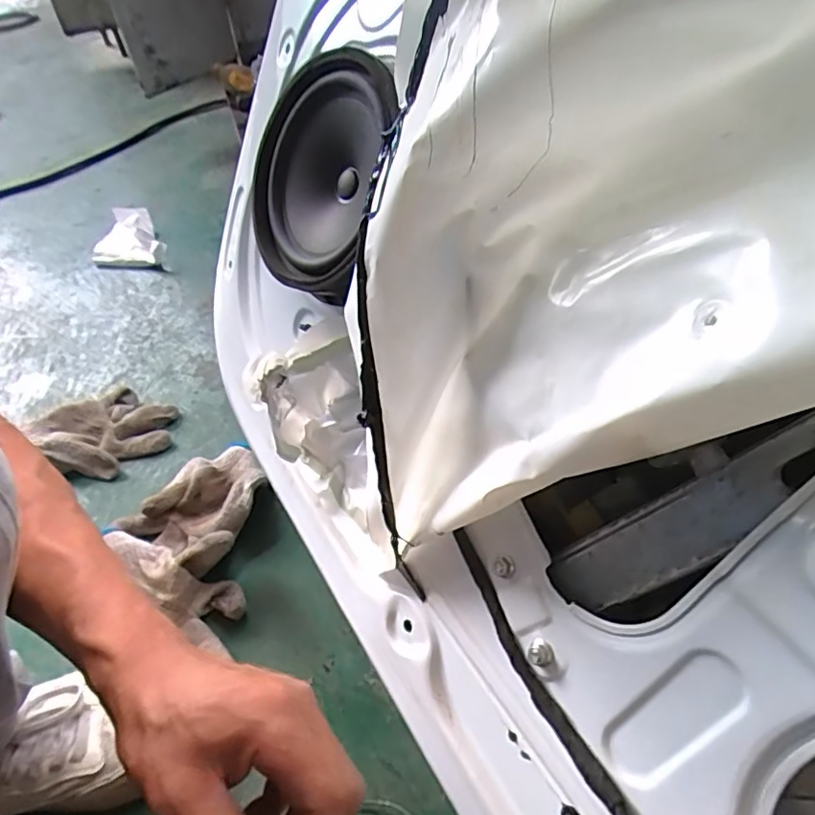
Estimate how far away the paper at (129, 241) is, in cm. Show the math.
Opposite edges: (93, 248), (166, 248)
True size: about 13.5 cm
Size in the image = 166 - 93 = 73 px
Focal length: about 570 px
Depth = focal length * true size / size in the image = 570 * 13.5 / 73 = 105.4 cm
